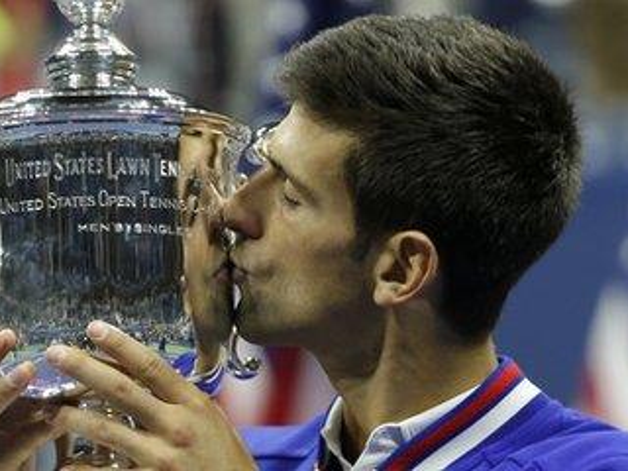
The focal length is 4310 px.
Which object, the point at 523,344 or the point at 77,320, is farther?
the point at 523,344

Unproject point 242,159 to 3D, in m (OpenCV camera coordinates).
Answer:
(-0.08, -0.09, 4.92)

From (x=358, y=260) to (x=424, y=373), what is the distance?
0.18m

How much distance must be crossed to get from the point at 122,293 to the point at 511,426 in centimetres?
48

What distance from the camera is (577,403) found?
1006 centimetres

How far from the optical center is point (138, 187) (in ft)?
14.7

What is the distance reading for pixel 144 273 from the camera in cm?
447

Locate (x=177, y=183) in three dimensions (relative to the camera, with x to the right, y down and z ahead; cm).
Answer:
(-14, -5, 454)

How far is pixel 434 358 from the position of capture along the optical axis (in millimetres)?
4690

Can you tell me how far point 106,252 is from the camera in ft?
14.6

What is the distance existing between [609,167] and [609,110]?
310 mm

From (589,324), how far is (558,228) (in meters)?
5.49

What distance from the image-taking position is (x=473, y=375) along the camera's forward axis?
4.73m

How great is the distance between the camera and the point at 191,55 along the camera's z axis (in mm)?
10153

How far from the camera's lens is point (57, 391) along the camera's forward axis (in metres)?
4.40

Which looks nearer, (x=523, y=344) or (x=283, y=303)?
(x=283, y=303)

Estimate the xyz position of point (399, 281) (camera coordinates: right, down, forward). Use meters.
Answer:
(0.09, 0.05, 4.57)

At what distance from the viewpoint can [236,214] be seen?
4558 mm

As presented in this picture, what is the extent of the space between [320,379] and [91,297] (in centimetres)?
566

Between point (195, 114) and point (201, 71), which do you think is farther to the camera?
point (201, 71)

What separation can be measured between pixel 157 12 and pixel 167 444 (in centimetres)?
603
